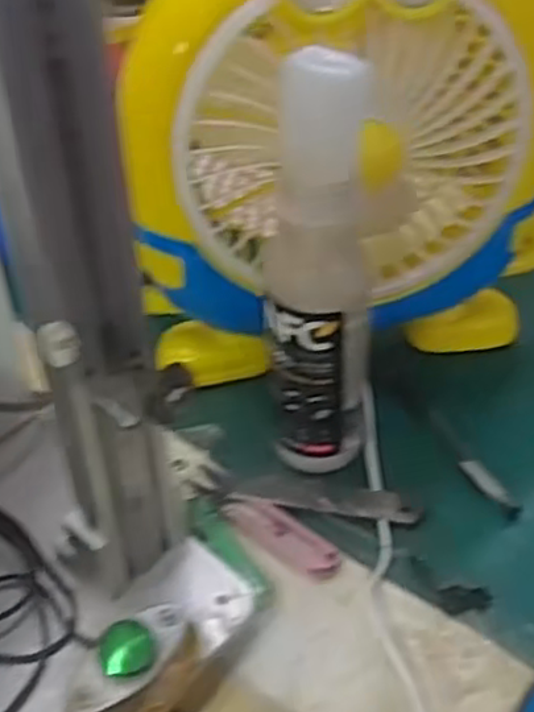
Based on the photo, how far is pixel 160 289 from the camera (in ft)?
1.61

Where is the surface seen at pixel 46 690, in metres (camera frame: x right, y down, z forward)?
(-0.092, 0.139, 0.368)

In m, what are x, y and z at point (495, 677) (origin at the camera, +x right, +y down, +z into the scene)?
(0.098, 0.138, 0.372)

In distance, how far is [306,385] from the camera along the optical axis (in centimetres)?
42.7

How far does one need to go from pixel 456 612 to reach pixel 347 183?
20.3 cm

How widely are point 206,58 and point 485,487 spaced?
25.9cm

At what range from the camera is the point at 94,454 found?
34.0 centimetres

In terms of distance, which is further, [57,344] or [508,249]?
[508,249]

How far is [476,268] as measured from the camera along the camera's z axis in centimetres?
49.7

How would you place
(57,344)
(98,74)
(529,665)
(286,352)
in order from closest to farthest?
(98,74) → (57,344) → (529,665) → (286,352)

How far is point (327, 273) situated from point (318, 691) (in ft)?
0.61

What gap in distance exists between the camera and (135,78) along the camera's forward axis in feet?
1.41

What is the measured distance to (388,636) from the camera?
1.270 feet

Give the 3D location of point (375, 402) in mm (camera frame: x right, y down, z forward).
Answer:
(64, 27, 504)

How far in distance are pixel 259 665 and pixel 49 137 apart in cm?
25.6

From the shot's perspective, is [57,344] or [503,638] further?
[503,638]

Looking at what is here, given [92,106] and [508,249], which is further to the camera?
[508,249]

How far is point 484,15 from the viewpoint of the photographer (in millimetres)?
402

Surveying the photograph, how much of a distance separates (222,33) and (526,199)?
0.677 ft

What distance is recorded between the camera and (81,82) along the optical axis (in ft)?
0.82

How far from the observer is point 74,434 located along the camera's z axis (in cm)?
32.8

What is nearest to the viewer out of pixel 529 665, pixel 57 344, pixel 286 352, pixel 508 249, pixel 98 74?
pixel 98 74

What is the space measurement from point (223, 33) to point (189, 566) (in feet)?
0.83
